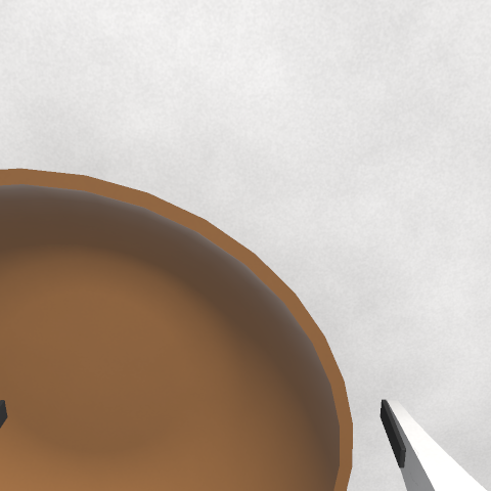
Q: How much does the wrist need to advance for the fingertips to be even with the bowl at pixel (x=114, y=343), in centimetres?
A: 0.9 centimetres forward.
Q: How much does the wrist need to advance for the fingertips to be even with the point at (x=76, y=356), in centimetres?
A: 0.9 centimetres forward.
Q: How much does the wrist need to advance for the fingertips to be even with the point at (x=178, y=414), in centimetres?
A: 1.1 centimetres forward.
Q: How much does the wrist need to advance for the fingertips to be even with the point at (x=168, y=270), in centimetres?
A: 0.5 centimetres forward.
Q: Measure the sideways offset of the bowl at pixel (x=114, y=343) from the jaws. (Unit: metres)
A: Roughly 0.022 metres to the left.
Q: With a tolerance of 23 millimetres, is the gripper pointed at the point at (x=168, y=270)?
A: no
